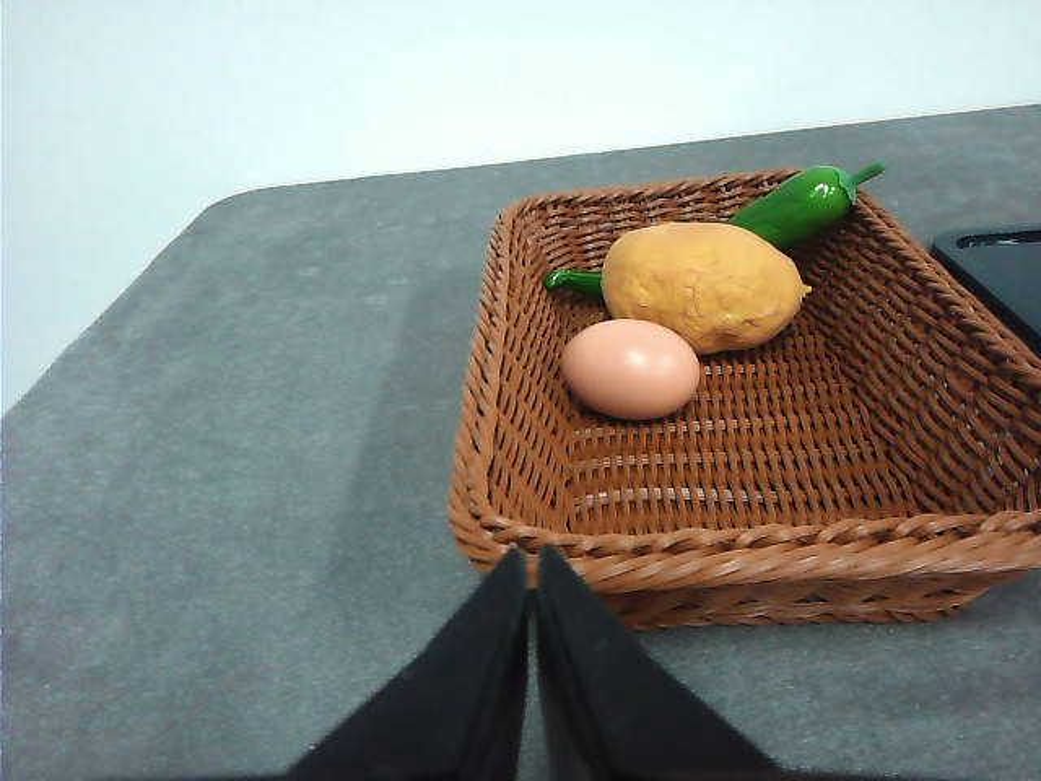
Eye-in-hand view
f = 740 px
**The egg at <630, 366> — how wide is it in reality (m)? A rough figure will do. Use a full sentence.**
Side to side, the width of the egg at <630, 366> is about 0.06 meters.

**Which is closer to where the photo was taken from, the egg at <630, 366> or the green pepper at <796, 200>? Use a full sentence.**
Between the egg at <630, 366> and the green pepper at <796, 200>, the one more in the foreground is the egg.

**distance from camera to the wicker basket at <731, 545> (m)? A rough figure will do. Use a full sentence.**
Seen from the camera, the wicker basket at <731, 545> lies at a depth of 0.19 meters.

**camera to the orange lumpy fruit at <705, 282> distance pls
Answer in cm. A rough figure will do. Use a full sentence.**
Looking through the camera, the orange lumpy fruit at <705, 282> is about 33 centimeters away.

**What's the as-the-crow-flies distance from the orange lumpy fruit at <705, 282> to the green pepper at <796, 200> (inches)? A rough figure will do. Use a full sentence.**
The straight-line distance between the orange lumpy fruit at <705, 282> and the green pepper at <796, 200> is 3 inches.

